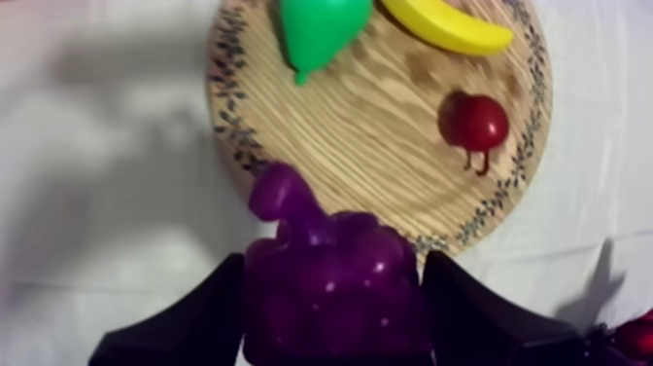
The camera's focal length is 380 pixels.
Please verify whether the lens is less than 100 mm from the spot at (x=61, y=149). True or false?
false
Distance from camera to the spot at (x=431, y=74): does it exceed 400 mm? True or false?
false
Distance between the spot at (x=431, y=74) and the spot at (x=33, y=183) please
approximately 364 mm
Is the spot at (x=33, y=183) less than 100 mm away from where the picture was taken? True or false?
false
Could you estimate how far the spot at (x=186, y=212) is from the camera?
approximately 290 mm
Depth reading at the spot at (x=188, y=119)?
approximately 277 mm
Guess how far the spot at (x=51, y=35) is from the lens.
approximately 234 mm
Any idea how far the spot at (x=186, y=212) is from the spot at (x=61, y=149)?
approximately 124 mm
